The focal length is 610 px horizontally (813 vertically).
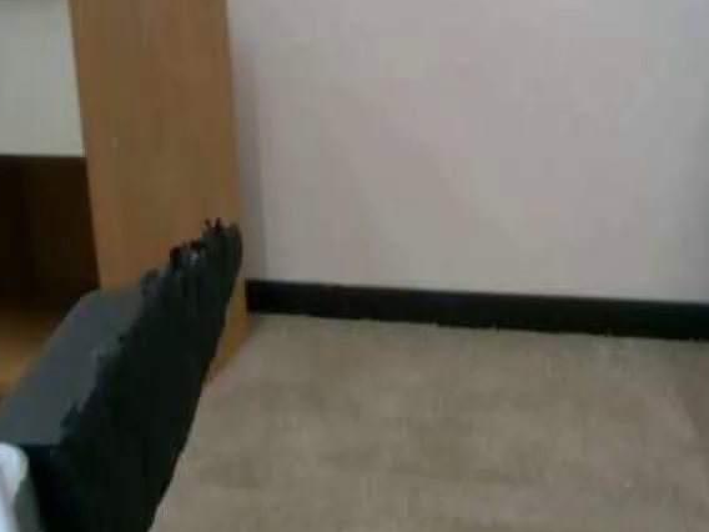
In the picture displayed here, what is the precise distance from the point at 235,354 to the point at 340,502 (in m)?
0.375

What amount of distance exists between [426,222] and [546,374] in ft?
0.906

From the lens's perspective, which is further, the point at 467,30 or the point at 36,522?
the point at 467,30

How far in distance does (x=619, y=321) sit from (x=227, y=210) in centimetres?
64.1

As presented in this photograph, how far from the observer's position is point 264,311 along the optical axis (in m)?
1.124

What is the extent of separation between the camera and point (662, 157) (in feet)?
2.897

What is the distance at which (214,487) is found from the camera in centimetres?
71.9

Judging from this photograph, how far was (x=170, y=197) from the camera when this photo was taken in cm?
83.8

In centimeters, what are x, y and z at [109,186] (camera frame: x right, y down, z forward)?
(-27.3, -6.8, 73.0)

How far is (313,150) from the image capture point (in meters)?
1.043

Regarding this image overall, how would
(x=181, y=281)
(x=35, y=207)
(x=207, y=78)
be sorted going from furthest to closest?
(x=35, y=207) → (x=207, y=78) → (x=181, y=281)

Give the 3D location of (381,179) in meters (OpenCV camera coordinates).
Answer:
(0.048, -0.109, 1.020)

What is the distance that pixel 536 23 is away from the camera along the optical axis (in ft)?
2.959

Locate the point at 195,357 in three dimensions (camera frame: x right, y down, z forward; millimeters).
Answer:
(-25, 11, 104)

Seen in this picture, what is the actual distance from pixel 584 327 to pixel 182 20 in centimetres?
69.8

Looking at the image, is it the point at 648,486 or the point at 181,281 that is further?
the point at 648,486

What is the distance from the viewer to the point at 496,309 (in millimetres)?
999

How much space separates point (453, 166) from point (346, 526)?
497 mm

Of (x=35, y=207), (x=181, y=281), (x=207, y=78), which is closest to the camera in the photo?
(x=181, y=281)

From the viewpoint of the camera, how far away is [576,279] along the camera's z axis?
0.957 meters

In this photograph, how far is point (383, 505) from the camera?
66.7 centimetres

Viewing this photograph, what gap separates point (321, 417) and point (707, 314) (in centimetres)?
61.5

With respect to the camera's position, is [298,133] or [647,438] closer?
[647,438]
